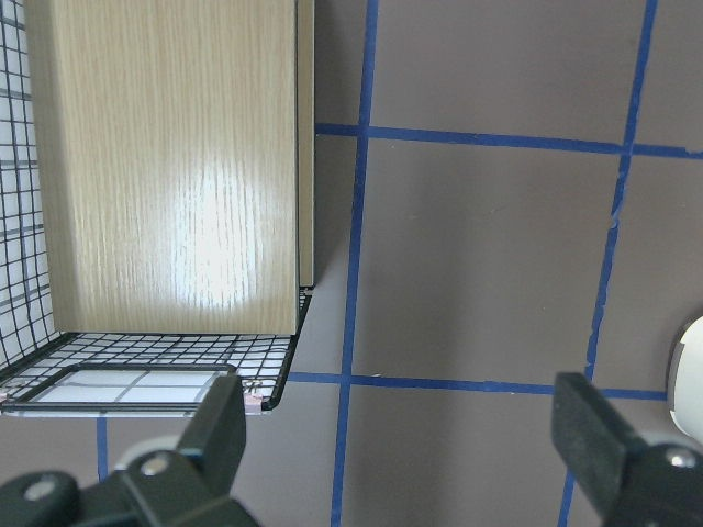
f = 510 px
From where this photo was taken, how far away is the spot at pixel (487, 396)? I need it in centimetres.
50.0 centimetres
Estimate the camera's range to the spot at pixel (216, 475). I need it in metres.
0.112 metres
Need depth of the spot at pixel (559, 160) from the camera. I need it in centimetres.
47.0 centimetres
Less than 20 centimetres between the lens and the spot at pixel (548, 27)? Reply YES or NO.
NO
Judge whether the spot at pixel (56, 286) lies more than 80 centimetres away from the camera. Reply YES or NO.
NO
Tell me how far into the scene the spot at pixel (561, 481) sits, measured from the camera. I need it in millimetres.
512 millimetres
